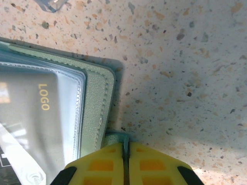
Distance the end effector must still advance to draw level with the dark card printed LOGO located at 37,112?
5 millimeters
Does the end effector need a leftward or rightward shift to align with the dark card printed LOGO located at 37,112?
Left
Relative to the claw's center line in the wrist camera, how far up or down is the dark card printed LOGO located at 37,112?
24 millimeters up
